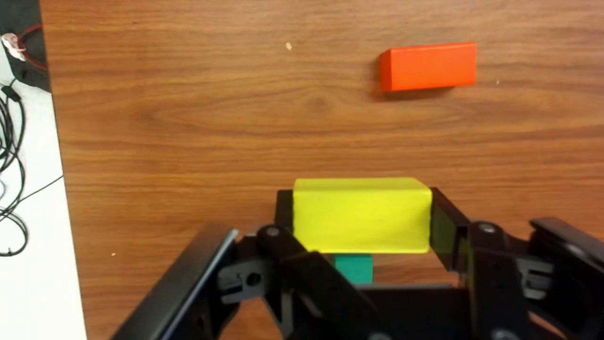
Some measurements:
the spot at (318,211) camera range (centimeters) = 16
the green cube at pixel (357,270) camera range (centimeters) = 26
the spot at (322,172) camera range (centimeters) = 28
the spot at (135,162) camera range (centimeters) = 28
